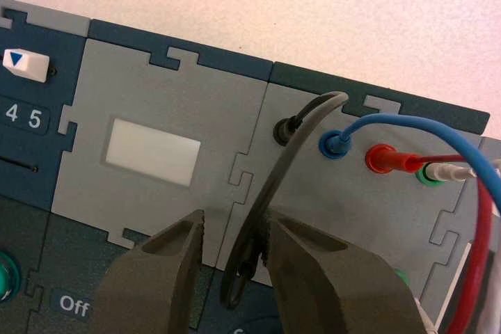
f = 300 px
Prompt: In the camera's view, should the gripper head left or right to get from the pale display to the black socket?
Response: Right.

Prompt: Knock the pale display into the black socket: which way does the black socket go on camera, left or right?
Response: Right.

